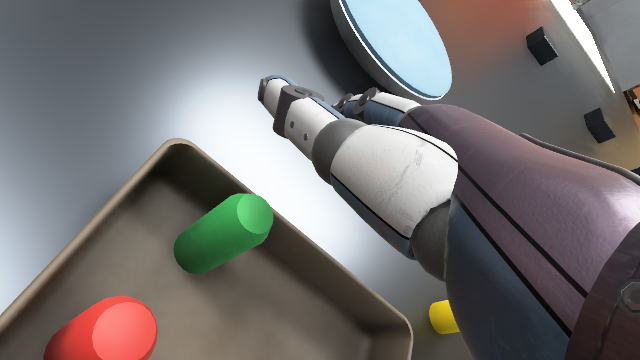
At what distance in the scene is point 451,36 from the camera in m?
0.57

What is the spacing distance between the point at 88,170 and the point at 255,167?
8.8 cm

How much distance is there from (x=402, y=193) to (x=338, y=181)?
20 millimetres

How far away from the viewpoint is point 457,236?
0.07 m

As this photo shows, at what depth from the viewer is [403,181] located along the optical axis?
0.08 metres

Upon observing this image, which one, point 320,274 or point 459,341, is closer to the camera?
point 320,274

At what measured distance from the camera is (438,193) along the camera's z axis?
0.08m

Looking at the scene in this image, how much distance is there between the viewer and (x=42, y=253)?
0.15m

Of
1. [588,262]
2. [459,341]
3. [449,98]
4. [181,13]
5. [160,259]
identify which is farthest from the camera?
[449,98]

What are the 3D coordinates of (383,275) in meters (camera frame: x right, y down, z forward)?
(0.043, 0.065, 0.267)

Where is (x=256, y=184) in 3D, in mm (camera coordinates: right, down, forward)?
(-37, 3, 227)

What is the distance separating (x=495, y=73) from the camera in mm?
639

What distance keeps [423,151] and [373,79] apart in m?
0.30

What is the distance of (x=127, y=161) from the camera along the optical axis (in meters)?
0.18

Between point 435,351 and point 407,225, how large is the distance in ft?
0.75

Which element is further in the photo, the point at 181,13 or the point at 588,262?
the point at 181,13

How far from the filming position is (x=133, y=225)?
0.559ft

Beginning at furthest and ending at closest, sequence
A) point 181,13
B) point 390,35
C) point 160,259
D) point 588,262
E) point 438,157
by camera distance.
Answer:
point 390,35 > point 181,13 > point 160,259 > point 438,157 > point 588,262

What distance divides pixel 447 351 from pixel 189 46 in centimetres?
26.7

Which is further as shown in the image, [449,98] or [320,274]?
[449,98]

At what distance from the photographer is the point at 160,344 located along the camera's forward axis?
15.9cm

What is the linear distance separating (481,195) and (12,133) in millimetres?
177

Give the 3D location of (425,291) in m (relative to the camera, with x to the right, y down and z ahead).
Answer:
(0.078, 0.082, 0.290)
